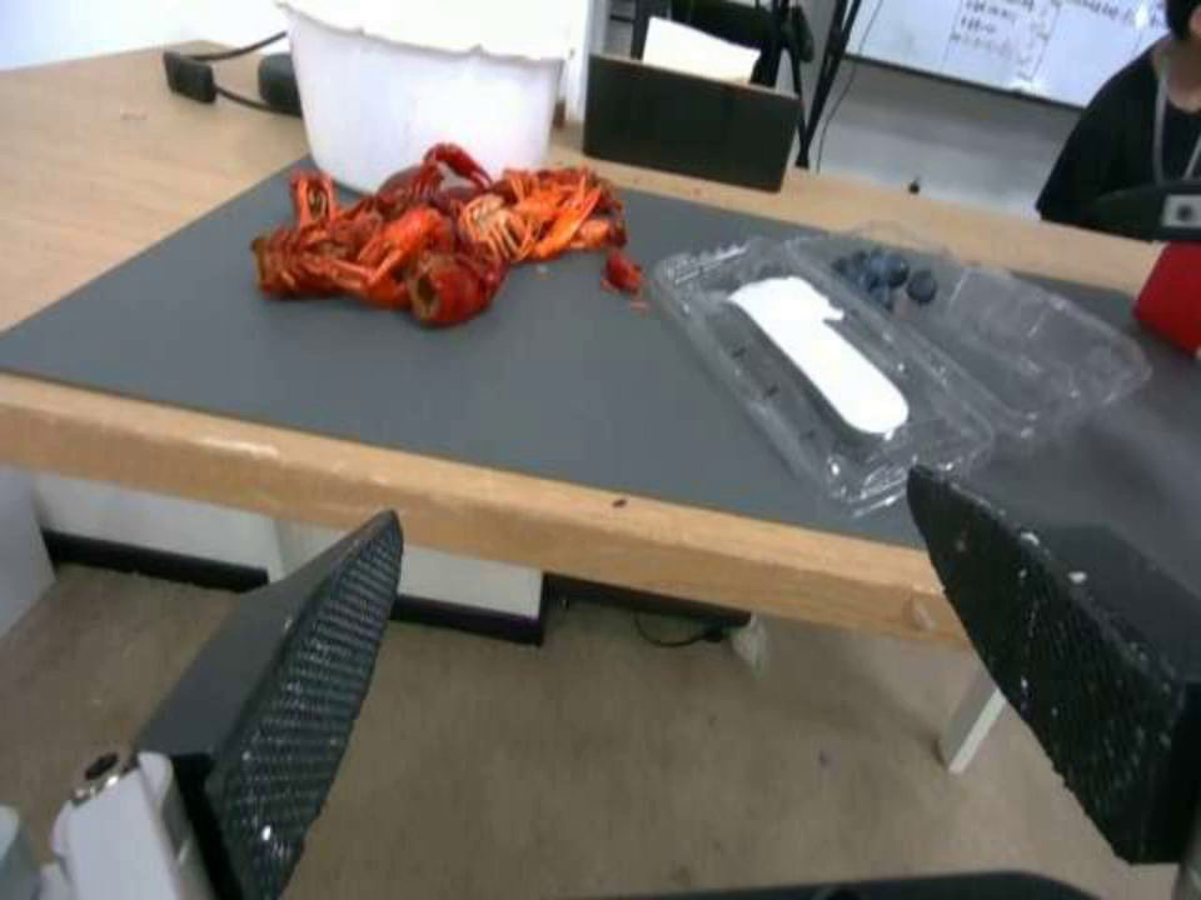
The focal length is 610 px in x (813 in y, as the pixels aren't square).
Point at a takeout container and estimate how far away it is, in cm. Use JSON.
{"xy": [402, 76], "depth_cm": 40.0}
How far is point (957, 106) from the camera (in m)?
2.653
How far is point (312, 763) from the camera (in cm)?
8.5
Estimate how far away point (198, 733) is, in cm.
6.9
